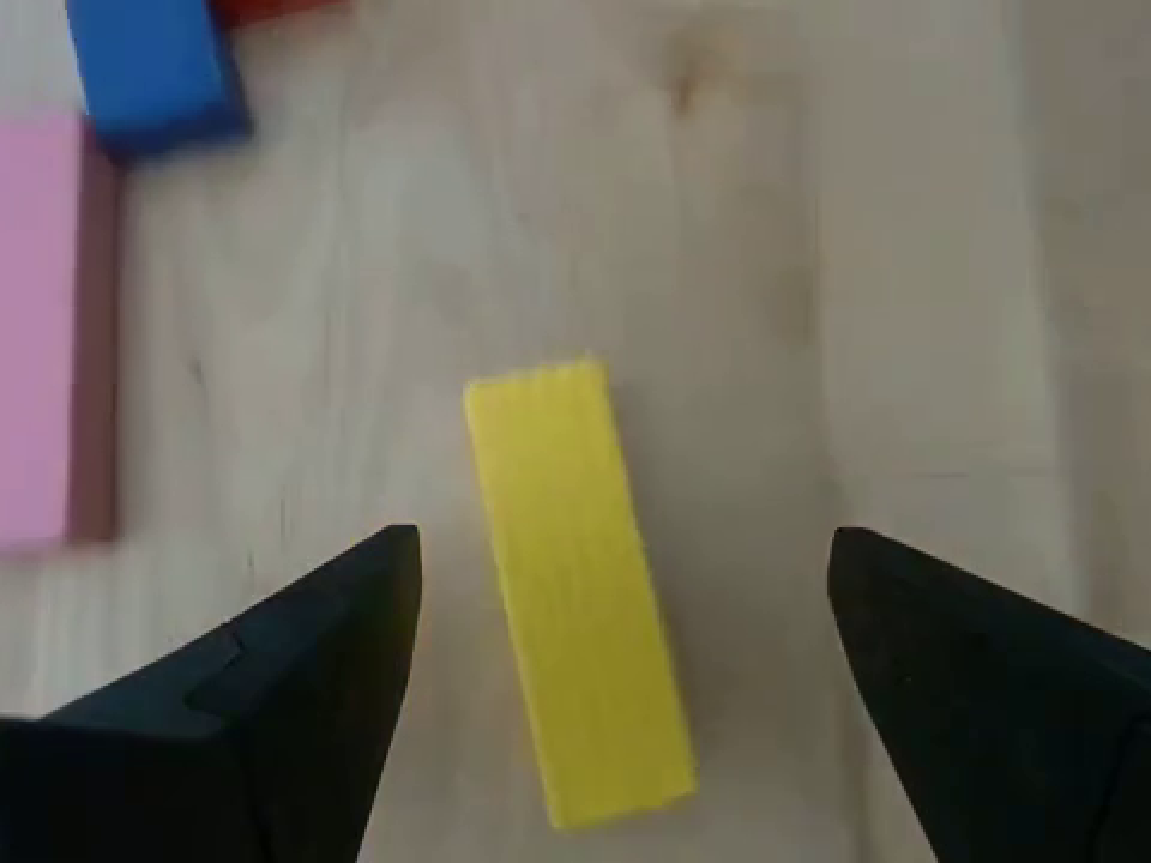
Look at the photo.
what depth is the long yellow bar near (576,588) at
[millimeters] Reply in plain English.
In camera coordinates, the long yellow bar near (576,588) has a depth of 126 mm.
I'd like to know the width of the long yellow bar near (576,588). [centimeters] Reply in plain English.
Measured across, the long yellow bar near (576,588) comes to 2.4 cm.
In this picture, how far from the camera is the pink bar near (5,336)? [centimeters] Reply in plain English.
The z-distance from the camera to the pink bar near (5,336) is 12.7 cm.
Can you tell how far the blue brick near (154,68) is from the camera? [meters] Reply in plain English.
From the viewpoint of this photo, the blue brick near (154,68) is 0.136 m away.
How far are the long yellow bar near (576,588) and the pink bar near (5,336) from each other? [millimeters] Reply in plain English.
The actual distance between the long yellow bar near (576,588) and the pink bar near (5,336) is close to 103 mm.
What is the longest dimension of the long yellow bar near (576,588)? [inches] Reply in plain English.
In real life, the long yellow bar near (576,588) is about 2.9 in long.
